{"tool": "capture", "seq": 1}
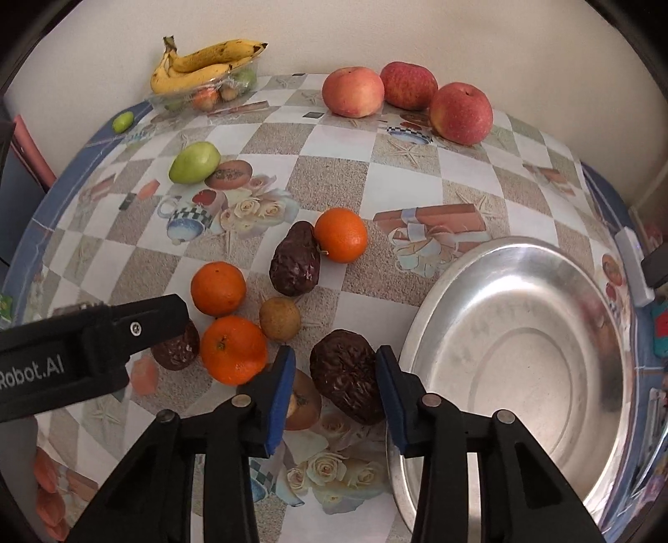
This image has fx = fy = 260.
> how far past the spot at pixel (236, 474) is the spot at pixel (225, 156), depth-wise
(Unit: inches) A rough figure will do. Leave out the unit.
7
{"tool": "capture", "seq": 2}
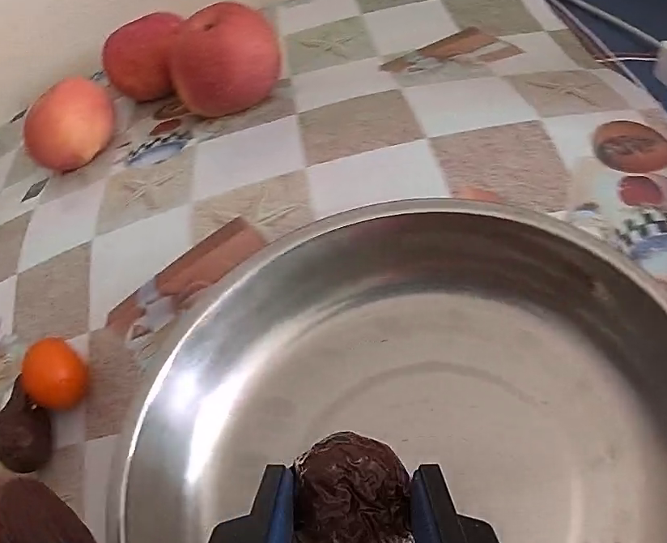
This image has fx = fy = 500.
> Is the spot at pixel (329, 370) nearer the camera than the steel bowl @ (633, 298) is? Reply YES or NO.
NO
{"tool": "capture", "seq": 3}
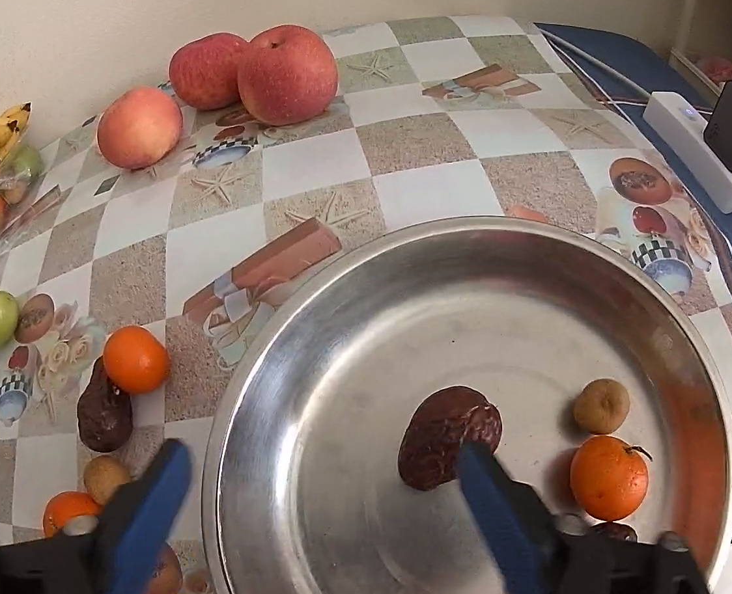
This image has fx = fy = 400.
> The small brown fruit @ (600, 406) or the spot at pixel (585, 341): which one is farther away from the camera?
spot at pixel (585, 341)
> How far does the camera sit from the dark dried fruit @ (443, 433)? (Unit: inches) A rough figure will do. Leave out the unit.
6
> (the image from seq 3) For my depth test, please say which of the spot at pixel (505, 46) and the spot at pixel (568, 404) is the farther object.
spot at pixel (505, 46)
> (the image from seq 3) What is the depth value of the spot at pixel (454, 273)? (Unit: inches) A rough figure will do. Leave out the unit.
8
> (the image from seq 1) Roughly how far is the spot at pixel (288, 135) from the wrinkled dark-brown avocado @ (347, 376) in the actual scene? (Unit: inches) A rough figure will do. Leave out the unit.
10
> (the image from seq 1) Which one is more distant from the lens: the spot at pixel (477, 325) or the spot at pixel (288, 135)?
spot at pixel (288, 135)
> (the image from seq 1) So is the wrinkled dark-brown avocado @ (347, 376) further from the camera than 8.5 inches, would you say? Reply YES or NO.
NO
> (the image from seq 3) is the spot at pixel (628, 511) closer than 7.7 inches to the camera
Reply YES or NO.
YES
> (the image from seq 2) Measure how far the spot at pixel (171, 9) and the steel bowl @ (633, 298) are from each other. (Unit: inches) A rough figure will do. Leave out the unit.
18
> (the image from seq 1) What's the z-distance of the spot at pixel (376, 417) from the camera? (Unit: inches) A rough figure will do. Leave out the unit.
5
